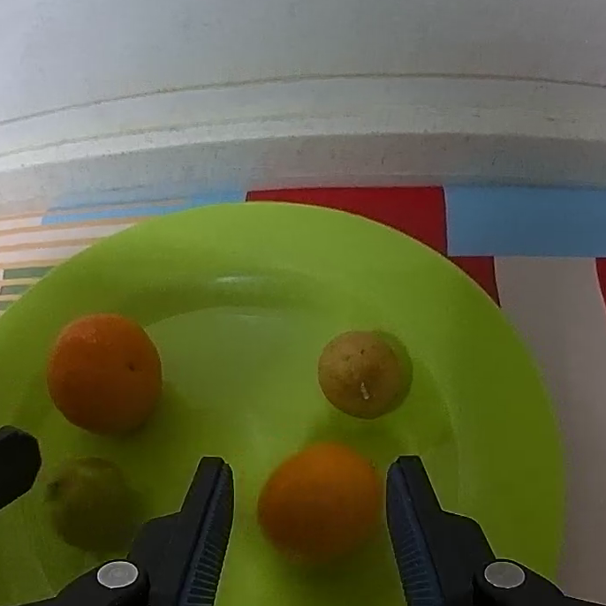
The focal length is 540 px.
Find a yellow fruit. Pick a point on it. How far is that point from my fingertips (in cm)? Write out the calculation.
Where the fingertips would meet: at (313, 475), depth ≈ 12.9 cm
Yellow fruit: at (362, 374), depth ≈ 16.2 cm
Ahead = object depth - fingertip depth = 16.2 - 12.9 = 3.3 cm
Right of the fingertips ≈ 1.5 cm
Down from the fingertips ≈ -2.2 cm
Distance = √(ahead² + right² + down²) = √(3.3² + 1.5² + (-2.2)²) = 4.2 cm
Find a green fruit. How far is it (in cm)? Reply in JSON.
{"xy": [92, 505], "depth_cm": 14.9}
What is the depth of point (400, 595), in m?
0.137
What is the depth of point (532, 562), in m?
0.129
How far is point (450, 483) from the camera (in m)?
0.154
